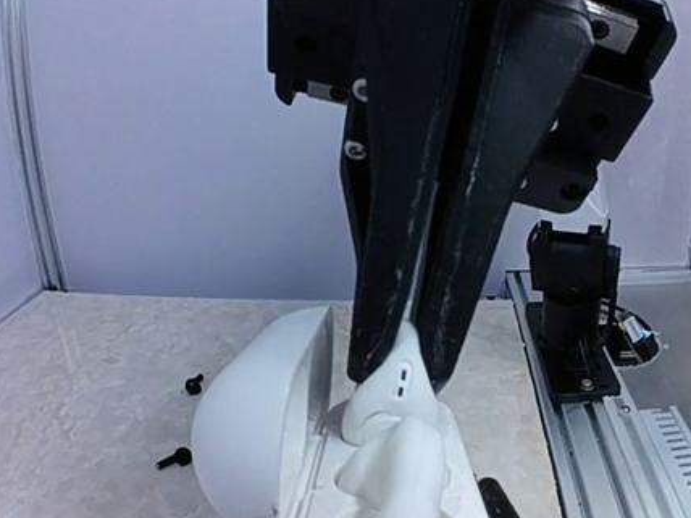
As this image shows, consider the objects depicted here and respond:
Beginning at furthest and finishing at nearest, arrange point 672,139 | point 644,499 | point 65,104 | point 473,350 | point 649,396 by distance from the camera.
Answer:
point 65,104 → point 672,139 → point 473,350 → point 649,396 → point 644,499

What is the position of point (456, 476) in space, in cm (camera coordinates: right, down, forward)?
(1.5, 3.1, 7.7)

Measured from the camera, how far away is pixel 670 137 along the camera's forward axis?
0.681 metres

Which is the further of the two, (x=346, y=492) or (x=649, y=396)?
(x=649, y=396)

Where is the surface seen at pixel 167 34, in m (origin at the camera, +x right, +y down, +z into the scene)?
(-0.255, -0.311, 0.734)

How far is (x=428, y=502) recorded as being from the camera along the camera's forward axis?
65 mm

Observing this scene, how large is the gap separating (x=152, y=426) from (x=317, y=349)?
0.472 m

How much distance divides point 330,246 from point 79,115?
43.6cm

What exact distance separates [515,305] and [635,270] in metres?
0.209

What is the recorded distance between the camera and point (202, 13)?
71.7 centimetres

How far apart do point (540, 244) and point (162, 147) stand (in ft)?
1.807

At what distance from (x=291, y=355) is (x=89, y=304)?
78.4cm

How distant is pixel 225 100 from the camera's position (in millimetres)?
757

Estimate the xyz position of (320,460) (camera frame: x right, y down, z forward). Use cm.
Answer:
(-0.4, 3.0, 8.2)

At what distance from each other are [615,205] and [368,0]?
2.375ft

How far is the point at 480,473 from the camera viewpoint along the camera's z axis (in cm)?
42.3

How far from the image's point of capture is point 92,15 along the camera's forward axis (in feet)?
2.417

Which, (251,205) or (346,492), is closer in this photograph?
(346,492)

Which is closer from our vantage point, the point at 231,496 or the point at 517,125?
the point at 231,496

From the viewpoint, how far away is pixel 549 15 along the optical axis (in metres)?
0.105

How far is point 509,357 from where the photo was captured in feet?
1.911

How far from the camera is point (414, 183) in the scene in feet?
0.319

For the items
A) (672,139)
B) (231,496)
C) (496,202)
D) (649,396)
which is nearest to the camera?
(231,496)
